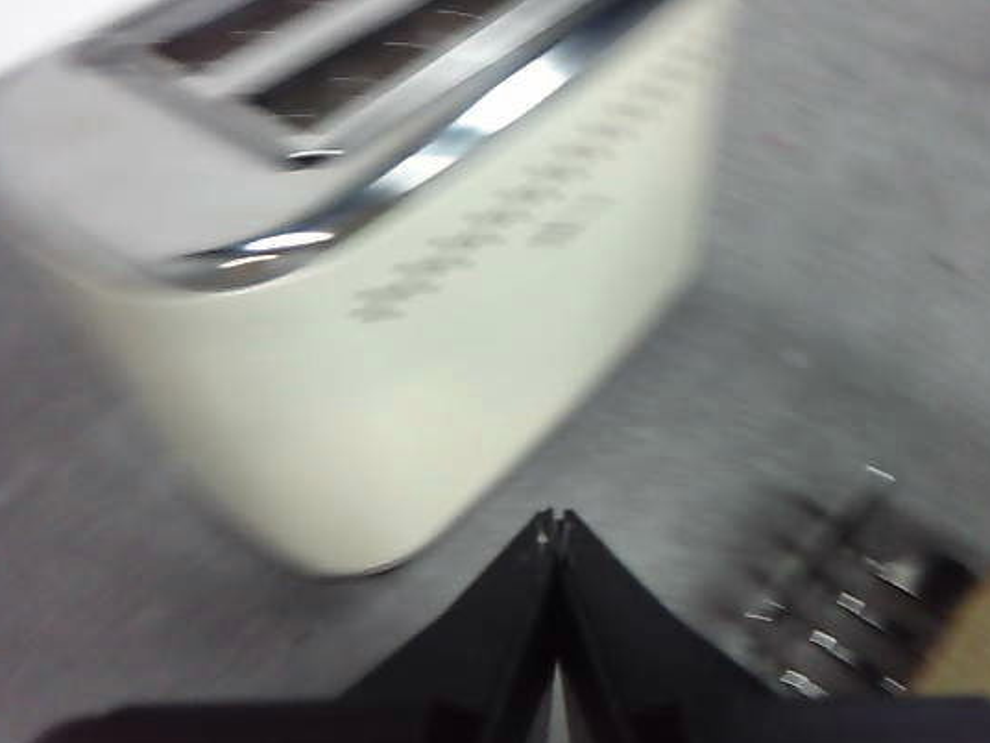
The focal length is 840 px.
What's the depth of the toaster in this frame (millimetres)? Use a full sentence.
The picture puts the toaster at a depth of 210 millimeters.
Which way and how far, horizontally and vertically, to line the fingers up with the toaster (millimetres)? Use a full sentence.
The lateral and vertical move bringing the gripper in line with the toaster is 49 millimeters left and 38 millimeters up.
